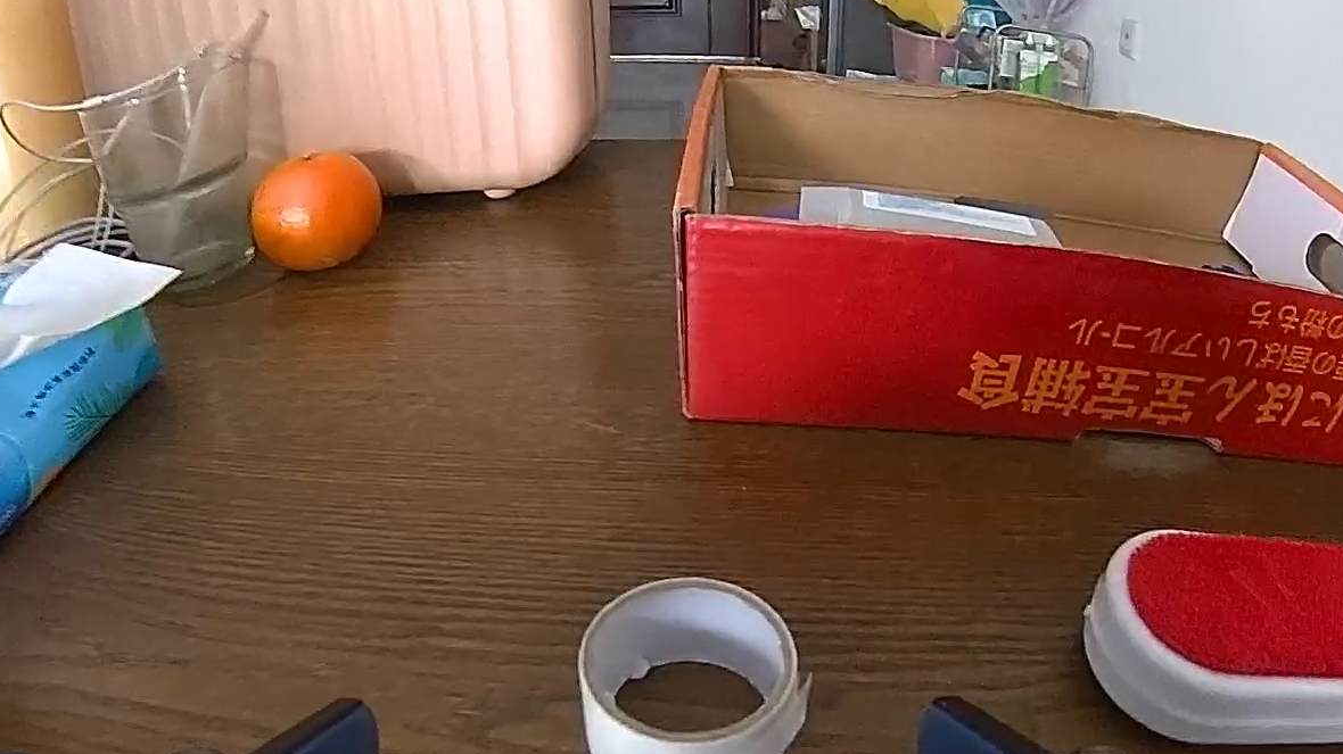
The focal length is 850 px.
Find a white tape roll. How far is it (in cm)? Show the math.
Location: (658, 623)
Edge pixels: (583, 707), (809, 678)
Span in pixels = sqrt((809 - 583)^2 + (707 - 678)^2) = 228 px
Actual span: about 4.5 cm
Depth = focal length * actual span / span in pixels = 850 * 4.5 / 228 = 16.8 cm
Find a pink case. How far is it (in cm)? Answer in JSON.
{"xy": [437, 39], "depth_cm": 36.4}
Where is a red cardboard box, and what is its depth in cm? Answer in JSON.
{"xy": [1177, 311], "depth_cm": 21.7}
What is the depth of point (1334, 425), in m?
0.23
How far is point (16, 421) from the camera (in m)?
0.23
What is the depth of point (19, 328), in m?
0.24
